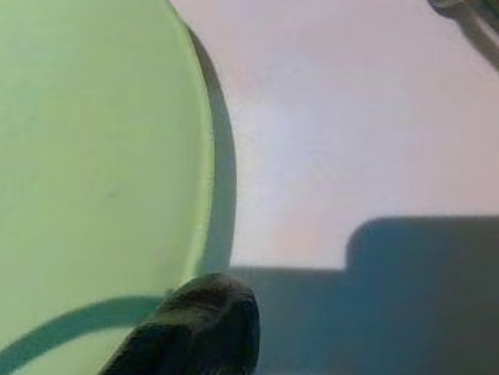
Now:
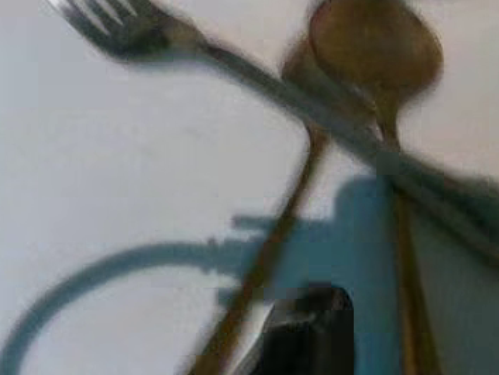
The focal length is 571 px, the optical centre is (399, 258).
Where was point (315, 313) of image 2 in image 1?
on the gripper
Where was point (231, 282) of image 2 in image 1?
out of view
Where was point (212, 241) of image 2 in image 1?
out of view
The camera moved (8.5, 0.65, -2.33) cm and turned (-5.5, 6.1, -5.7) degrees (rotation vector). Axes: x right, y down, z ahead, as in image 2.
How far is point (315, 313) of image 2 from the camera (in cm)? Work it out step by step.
Same point in image 1: it moves with the camera, so can't triangulate
Depth ≈ 8.7 cm
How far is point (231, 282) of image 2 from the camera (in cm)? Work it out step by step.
Same point in image 1: out of view, so can't triangulate
Depth ≈ 13.3 cm
